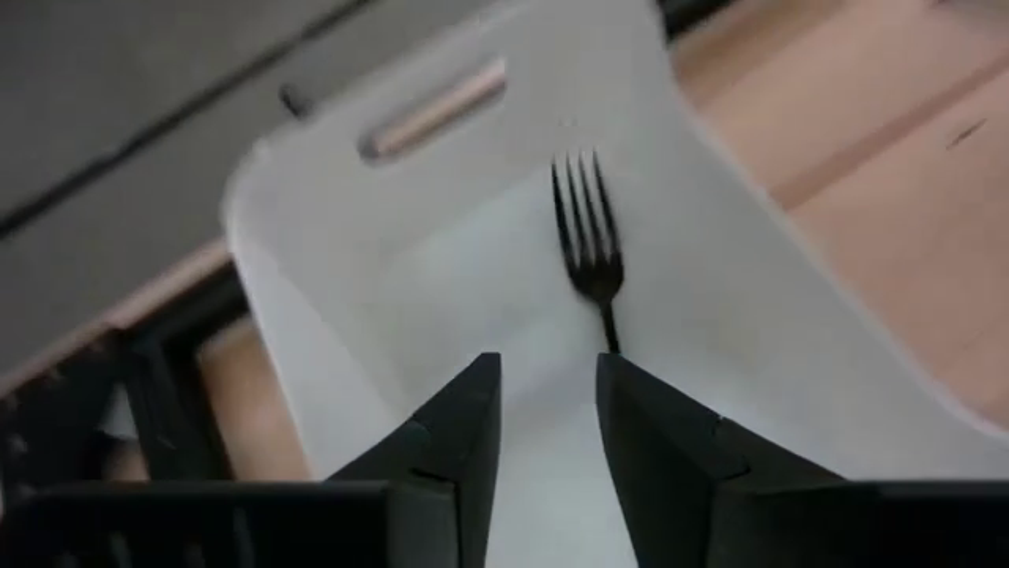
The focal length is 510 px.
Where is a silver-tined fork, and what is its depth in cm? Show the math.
Pixel: (593, 259)
Opposite edges: (564, 262), (619, 248)
Size in the image = sqrt((619 - 564)^2 + (262 - 248)^2) = 57 px
True size ≈ 2.3 cm
Distance = focal length * true size / size in the image = 510 * 2.3 / 57 = 20.6 cm
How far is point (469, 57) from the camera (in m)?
0.16
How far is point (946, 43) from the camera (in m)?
0.21
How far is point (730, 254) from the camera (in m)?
0.20
